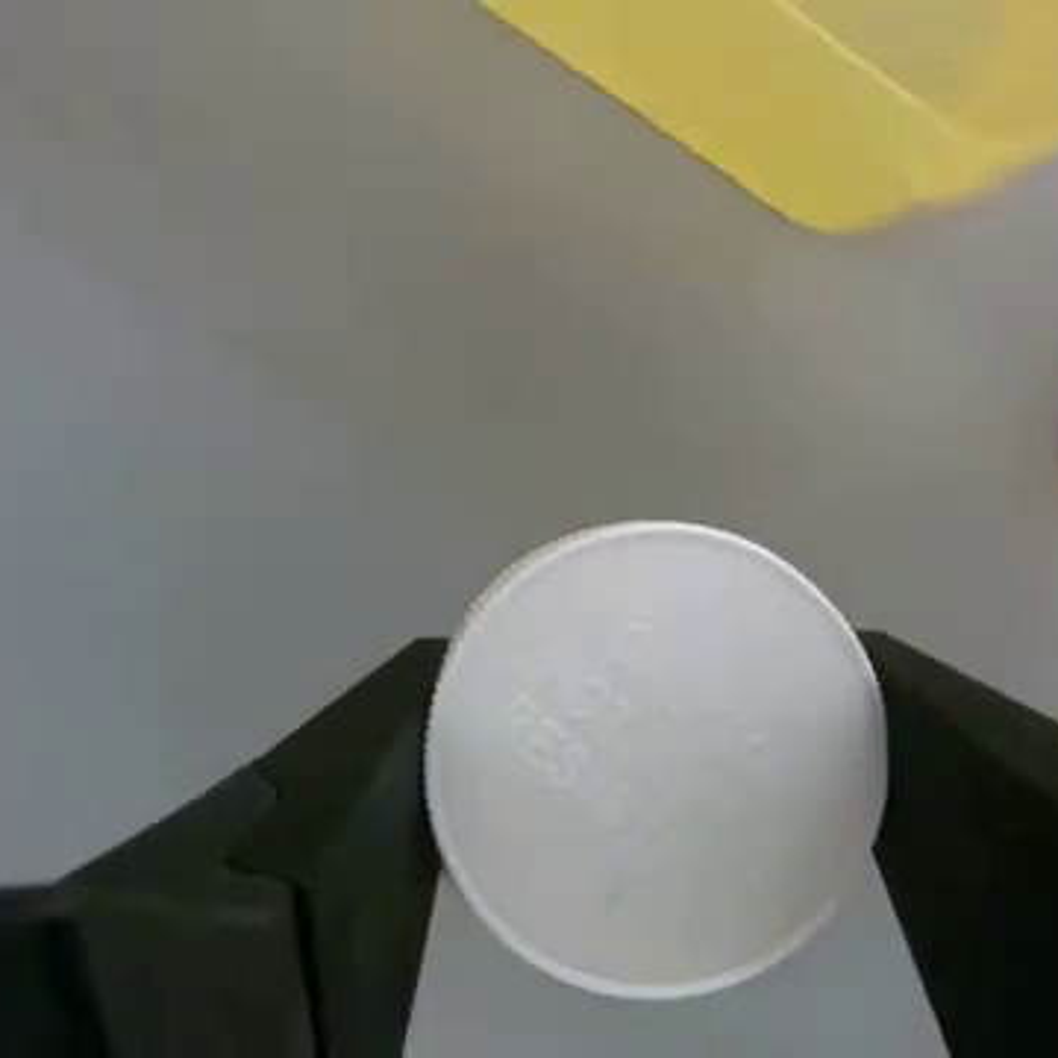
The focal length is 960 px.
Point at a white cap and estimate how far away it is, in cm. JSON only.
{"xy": [656, 759], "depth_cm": 9.3}
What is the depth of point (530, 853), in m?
0.091
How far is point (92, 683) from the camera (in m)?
0.190
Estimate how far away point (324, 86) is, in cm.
20.0
